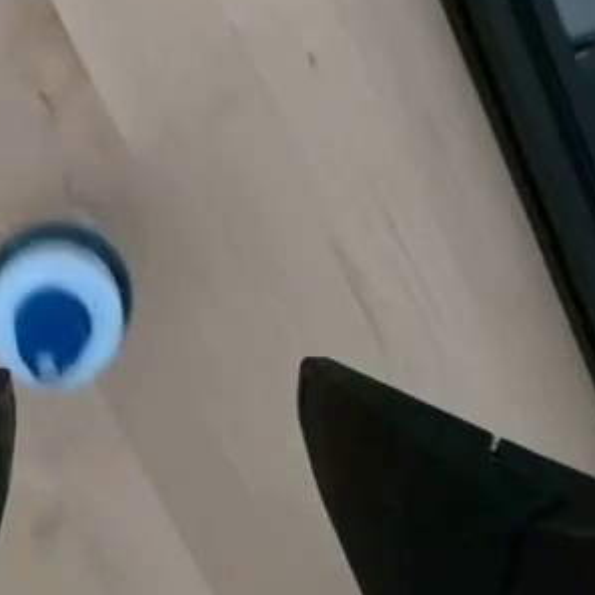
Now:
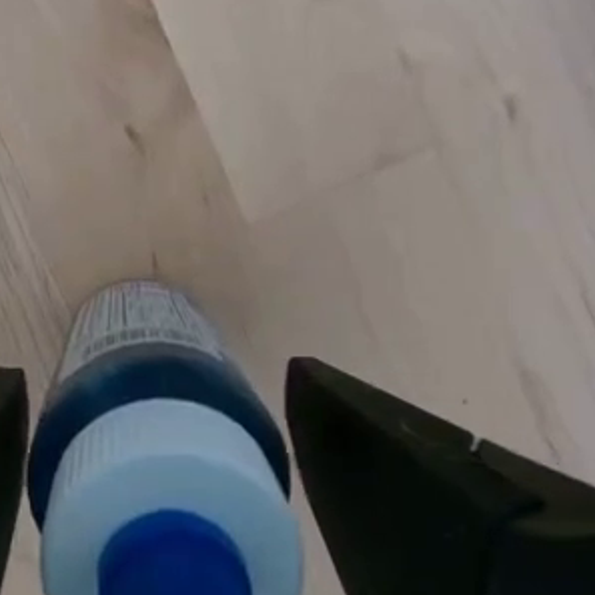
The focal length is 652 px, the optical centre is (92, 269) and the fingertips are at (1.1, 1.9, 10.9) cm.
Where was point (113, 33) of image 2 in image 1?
[24, 25]
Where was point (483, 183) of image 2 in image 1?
[296, 114]
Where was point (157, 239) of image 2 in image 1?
[68, 173]
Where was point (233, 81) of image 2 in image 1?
[114, 53]
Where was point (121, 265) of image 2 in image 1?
[44, 194]
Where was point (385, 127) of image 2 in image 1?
[223, 78]
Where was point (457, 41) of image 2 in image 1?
[269, 11]
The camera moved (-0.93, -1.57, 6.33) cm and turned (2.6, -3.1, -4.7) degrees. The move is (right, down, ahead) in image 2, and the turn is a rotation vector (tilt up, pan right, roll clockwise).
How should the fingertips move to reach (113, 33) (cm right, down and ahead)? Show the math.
Same point in image 1: (24, 25)
Lens distortion: small
Corrected for the turn = (24, 25) rotated by (-2.6, 3.1, 4.7) degrees = (79, 56)
Shift in x = 79 - 113 = -34 px
Pixels from centre = 79 - 92 = -13 px
Depth = (focal length · move right - pixels from centre · move ahead) / shift = (652 · (-0.93) - (-13) · 6.33) / (-34) = (-606.36 - (-82.29)) / (-34) = -524.07 / (-34) = 15.4 cm
Right of the camera = (x - centre x) · depth / focal length = (113 - 92) · 15.4 / 652 = 0.5 cm
Down from the camera = (y - centre y) · depth / focal length = (33 - 269) · 15.4 / 652 = -5.6 cm
From the fingertips = (right, down, depth) - fingertips = (0.5, -5.6, 15.4) - (1.1, 1.9, 10.9) = (-0.6, -7.5, 4.5) cm
Between the fingers? no
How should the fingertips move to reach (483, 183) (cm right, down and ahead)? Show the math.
Same point in image 1: (296, 114)
Lens distortion: small
Corrected for the turn = (296, 114) rotated by (-2.6, 3.1, 4.7) degrees = (344, 161)
Shift in x = 344 - 483 = -139 px
Pixels from centre = 344 - 92 = 252 px
Depth = (focal length · move right - pixels from centre · move ahead) / shift = (652 · (-0.93) - 252 · 6.33) / (-139) = (-606.36 - 1595.16) / (-139) = -2201.52 / (-139) = 15.8 cm
Right of the camera = (x - centre x) · depth / focal length = (483 - 92) · 15.8 / 652 = 9.5 cm
Down from the camera = (y - centre y) · depth / focal length = (183 - 269) · 15.8 / 652 = -2.1 cm
From the fingertips = (right, down, depth) - fingertips = (9.5, -2.1, 15.8) - (1.1, 1.9, 10.9) = (8.4, -4.0, 4.9) cm
Between the fingers? no
